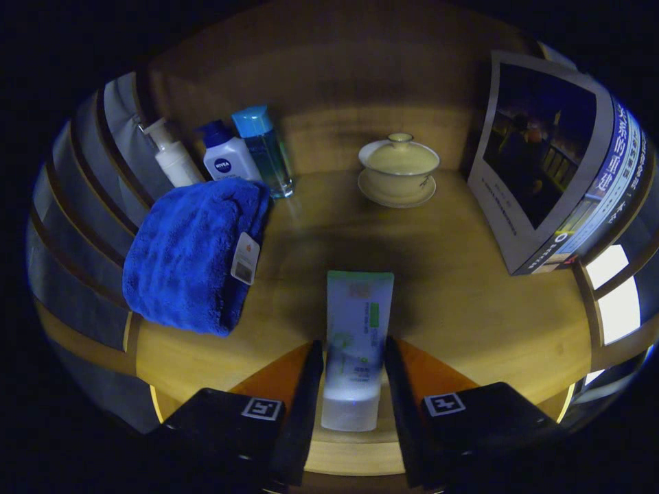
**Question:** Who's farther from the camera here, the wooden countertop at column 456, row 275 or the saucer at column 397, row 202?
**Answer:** The saucer.

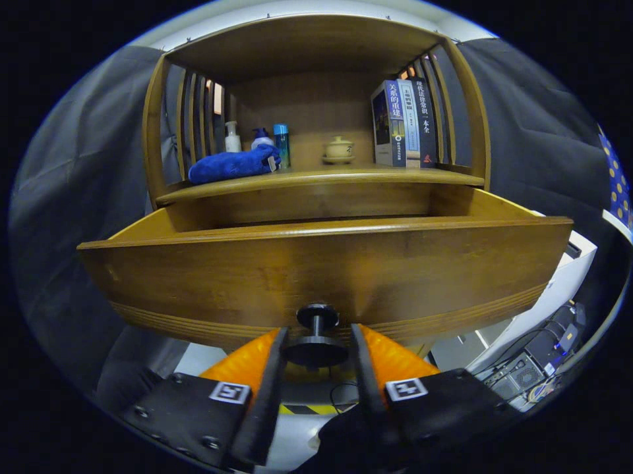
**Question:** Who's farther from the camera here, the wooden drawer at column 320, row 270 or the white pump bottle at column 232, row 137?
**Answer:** The white pump bottle.

